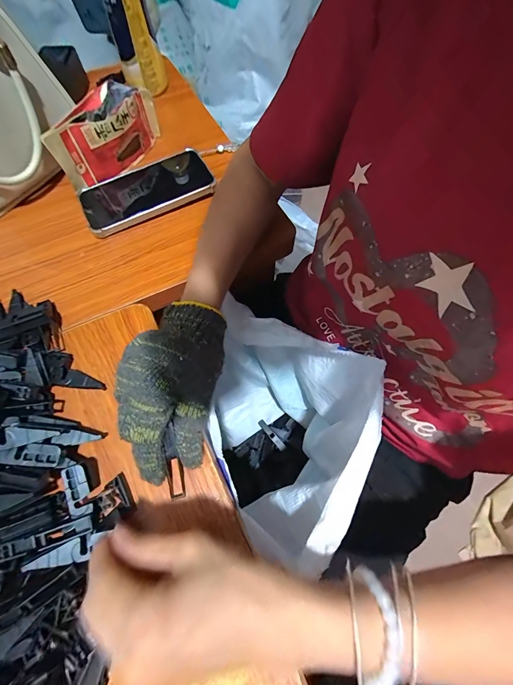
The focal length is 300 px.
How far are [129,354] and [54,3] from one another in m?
1.552

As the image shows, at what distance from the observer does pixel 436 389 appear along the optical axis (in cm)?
26.0

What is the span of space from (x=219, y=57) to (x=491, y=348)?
3.505 ft

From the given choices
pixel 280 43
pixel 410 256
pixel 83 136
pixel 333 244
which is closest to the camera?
pixel 410 256

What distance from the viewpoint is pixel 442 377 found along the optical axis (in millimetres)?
235

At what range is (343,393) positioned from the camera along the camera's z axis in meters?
0.349

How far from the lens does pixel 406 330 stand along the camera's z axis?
0.232 metres

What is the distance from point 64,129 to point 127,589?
438mm

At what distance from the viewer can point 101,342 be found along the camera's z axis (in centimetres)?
31.8

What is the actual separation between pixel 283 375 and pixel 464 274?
0.937 ft

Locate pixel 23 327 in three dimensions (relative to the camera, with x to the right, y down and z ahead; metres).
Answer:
(-0.227, -0.015, 0.295)

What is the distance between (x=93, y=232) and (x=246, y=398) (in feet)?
1.102

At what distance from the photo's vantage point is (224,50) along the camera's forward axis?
830 mm

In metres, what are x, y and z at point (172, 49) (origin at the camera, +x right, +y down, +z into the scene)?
(-0.349, -1.216, 1.262)

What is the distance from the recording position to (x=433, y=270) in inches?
7.32

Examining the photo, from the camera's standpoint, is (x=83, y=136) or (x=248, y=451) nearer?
(x=83, y=136)

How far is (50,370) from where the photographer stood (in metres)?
0.291

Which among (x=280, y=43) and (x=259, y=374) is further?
(x=280, y=43)

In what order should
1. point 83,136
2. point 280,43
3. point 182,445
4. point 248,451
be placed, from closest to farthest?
point 182,445 → point 83,136 → point 248,451 → point 280,43

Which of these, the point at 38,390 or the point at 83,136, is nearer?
the point at 38,390

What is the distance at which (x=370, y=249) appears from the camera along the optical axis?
0.713 feet

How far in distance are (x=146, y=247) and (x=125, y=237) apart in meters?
0.033

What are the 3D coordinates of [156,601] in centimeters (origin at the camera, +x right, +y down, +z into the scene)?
(-4.9, 12.7, 14.9)
